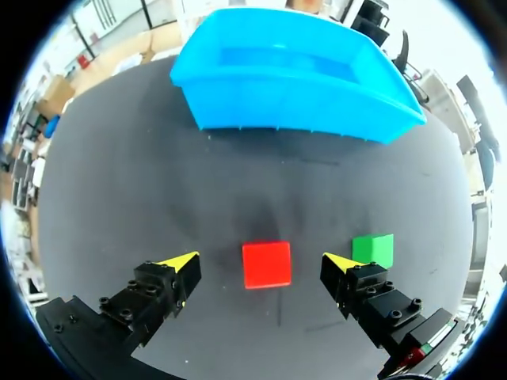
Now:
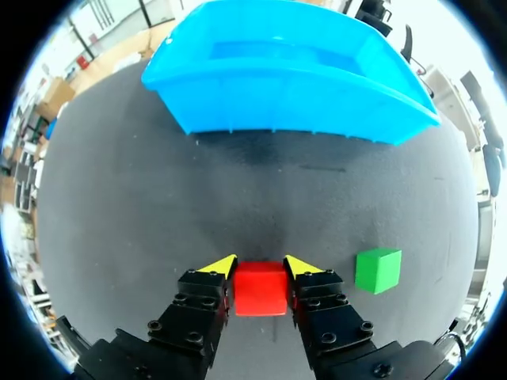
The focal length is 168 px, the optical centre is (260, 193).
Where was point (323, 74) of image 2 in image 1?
[321, 81]
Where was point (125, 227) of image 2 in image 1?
[135, 216]
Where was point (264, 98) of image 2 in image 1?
[271, 100]
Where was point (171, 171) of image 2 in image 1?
[184, 163]
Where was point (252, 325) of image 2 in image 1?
[258, 309]
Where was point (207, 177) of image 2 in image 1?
[217, 169]
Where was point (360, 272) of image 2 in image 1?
[357, 256]
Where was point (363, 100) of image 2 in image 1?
[354, 102]
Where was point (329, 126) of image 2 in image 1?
[325, 126]
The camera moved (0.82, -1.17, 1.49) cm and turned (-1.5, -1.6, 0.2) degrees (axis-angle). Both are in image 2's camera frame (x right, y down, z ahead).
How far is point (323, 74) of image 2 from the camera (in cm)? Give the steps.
Same point in image 1: (321, 81)
Lens distortion: too large to triangulate
Depth ≈ 6.4 cm
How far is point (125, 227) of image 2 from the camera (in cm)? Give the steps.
Same point in image 1: (135, 216)
Lens distortion: too large to triangulate
Depth ≈ 10.8 cm
